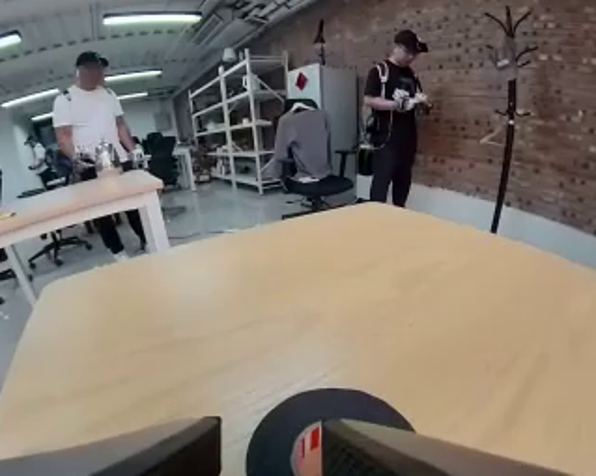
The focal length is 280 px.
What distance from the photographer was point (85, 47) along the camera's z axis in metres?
3.765

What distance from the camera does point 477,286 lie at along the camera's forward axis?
26.0 cm

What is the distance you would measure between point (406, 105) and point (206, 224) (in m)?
2.207

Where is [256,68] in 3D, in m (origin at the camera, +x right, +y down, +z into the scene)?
(-0.556, -2.516, 3.915)

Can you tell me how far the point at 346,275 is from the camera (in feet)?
0.955

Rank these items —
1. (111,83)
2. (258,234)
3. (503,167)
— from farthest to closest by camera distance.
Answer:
(111,83) > (503,167) > (258,234)

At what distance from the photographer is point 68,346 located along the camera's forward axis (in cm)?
18.9

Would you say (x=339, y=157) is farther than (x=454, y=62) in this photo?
Yes

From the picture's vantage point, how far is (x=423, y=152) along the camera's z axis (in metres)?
2.610

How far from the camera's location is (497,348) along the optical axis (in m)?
0.178

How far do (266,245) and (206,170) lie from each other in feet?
18.812

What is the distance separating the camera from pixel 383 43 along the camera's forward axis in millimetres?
2594

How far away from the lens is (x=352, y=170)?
318.1cm

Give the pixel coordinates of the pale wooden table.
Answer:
[454, 316]

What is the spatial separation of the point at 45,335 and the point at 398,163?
2.372m

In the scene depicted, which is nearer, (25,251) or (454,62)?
(454,62)

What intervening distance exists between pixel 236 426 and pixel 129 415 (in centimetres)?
7.0

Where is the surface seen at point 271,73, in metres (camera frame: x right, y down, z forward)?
(-0.358, -2.526, 4.113)
